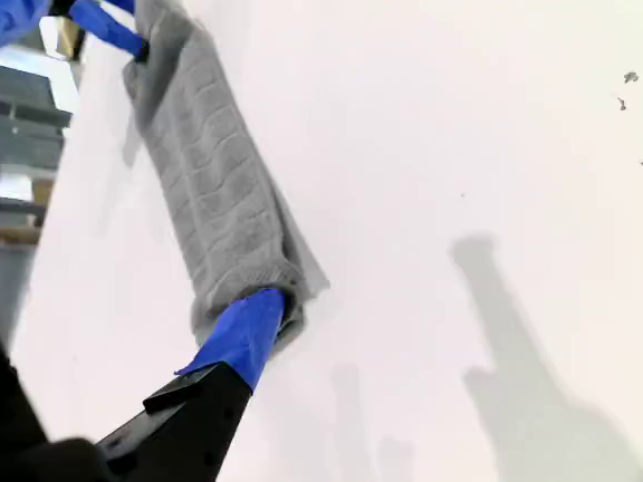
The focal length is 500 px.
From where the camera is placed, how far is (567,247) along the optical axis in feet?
0.603

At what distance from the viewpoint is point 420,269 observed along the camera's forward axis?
235 mm

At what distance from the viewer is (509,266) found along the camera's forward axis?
0.657 feet

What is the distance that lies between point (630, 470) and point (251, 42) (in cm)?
34.4

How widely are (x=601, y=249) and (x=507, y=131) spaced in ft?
0.198

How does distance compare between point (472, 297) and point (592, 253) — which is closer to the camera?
point (592, 253)

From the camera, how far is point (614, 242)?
0.171 metres

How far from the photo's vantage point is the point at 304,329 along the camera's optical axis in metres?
0.300

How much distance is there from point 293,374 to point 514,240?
161mm

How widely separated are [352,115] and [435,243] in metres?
0.095

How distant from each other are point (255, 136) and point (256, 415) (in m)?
0.193

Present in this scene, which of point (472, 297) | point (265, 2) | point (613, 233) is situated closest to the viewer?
point (613, 233)

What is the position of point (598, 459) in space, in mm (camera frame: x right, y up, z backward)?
(93, -73, -170)

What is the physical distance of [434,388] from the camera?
0.223m

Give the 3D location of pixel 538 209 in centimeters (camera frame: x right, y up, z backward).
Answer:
(8.2, 1.2, -19.3)

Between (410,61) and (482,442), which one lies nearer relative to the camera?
(482,442)

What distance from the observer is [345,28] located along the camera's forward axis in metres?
0.292

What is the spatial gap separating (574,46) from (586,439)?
140 millimetres

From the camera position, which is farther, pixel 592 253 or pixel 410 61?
pixel 410 61

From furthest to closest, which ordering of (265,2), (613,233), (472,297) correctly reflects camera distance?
1. (265,2)
2. (472,297)
3. (613,233)

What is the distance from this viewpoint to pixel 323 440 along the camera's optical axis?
277 millimetres

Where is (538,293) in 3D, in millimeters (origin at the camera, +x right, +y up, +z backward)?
(81, -20, -190)

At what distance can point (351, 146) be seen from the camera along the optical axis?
0.281 meters
